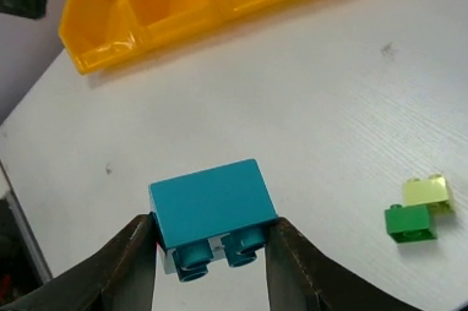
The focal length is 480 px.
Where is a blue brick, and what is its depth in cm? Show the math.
Pixel: (216, 212)
Edges: (160, 234), (272, 206)
Apparent span = sqrt((272 - 160)**2 + (234 - 206)**2) = 115 px
Physical span ~ 3.2 cm
Depth = focal length * physical span / apparent span = 480 * 3.2 / 115 = 13.4 cm
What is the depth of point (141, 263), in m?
0.120
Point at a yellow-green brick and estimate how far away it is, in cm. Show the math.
Pixel: (430, 191)
Edges: (405, 200), (449, 192)
Apparent span = sqrt((449 - 405)**2 + (200 - 192)**2) = 45 px
Physical span ~ 3.2 cm
Depth = focal length * physical span / apparent span = 480 * 3.2 / 45 = 34.1 cm
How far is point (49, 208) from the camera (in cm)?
64.9
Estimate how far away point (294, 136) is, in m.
0.483
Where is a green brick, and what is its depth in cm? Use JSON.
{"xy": [408, 224], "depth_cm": 35.9}
